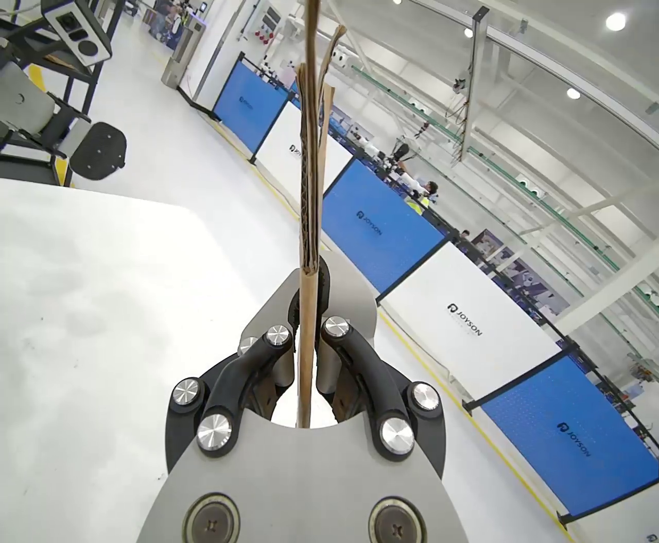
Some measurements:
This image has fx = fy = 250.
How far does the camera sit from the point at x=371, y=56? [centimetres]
approximately 510.4cm
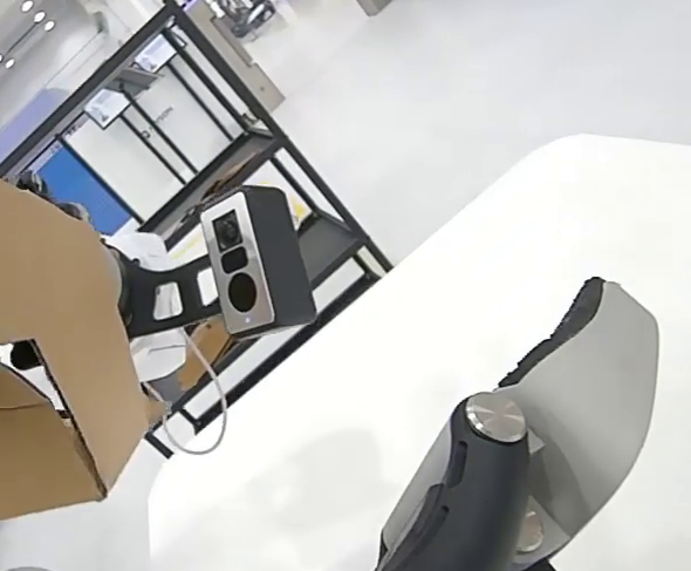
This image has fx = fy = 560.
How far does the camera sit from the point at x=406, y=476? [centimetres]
approximately 42.9cm
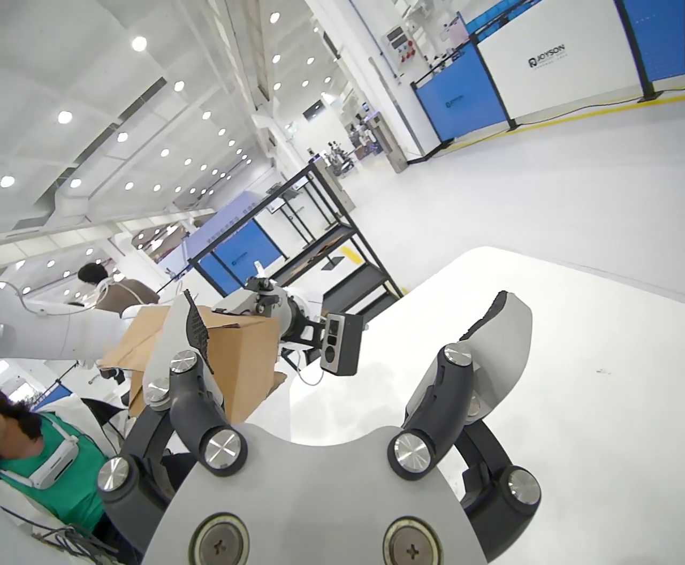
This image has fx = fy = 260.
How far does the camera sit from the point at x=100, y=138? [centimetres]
approximately 380.4cm
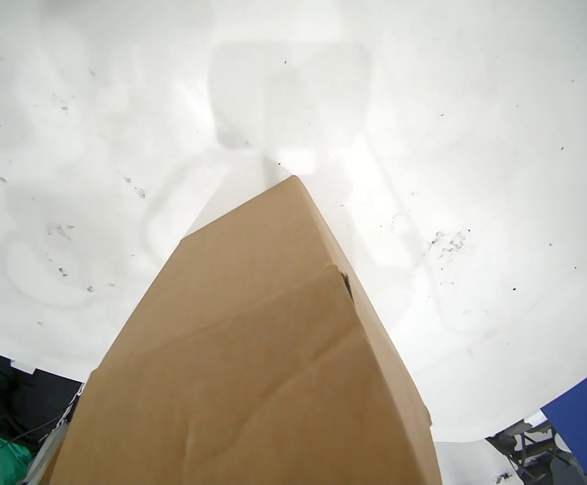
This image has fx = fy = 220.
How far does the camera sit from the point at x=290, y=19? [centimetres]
approximately 8.5cm
